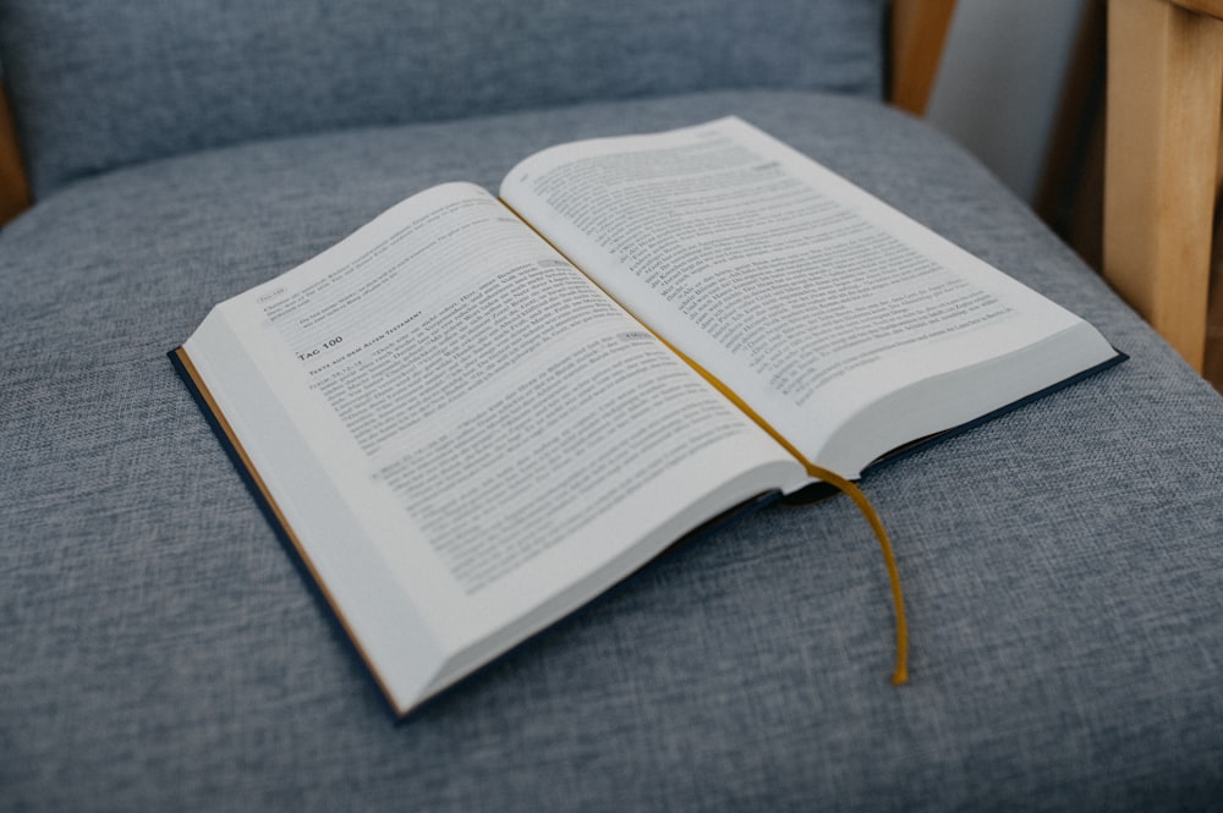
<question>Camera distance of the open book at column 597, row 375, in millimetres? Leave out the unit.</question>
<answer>388</answer>
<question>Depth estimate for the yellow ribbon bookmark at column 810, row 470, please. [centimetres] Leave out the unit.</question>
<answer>37.8</answer>
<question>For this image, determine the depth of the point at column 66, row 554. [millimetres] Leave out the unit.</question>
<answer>381</answer>
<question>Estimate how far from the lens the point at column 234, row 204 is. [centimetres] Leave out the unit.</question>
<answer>54.2</answer>
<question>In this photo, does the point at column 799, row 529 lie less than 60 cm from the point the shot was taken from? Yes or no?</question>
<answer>Yes</answer>
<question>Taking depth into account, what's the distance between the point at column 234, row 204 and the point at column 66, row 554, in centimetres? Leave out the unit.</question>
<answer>21.2</answer>
